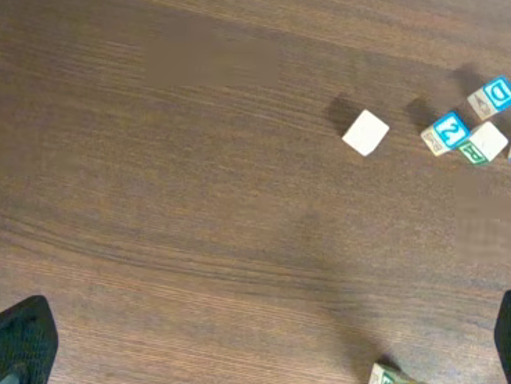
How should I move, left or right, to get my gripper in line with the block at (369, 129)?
right
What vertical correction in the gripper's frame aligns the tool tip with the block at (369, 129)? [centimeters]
down: 10
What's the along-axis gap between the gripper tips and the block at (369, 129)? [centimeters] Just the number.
34
